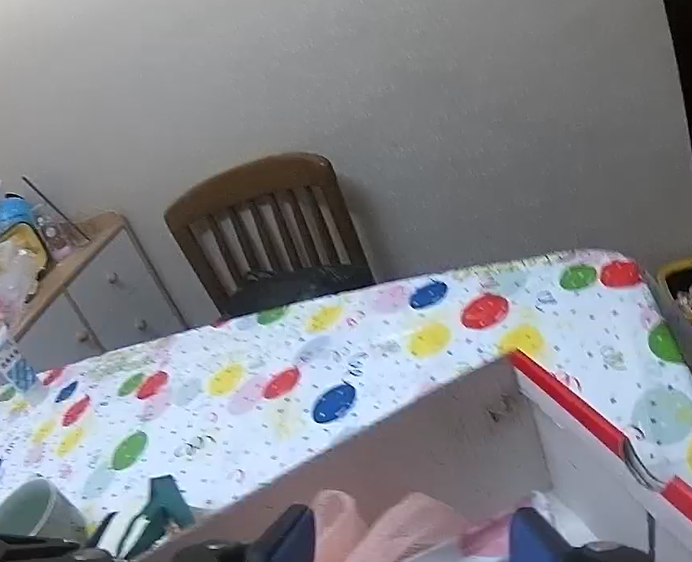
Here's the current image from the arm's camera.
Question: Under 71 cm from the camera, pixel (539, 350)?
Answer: yes

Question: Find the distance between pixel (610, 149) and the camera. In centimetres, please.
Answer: 116.0 cm

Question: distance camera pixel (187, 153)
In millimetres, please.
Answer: 1339 mm

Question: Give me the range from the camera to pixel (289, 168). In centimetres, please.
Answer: 123.1 cm

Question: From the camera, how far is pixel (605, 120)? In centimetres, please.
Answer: 113.5 cm

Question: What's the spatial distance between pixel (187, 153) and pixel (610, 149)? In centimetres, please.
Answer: 91.8 cm

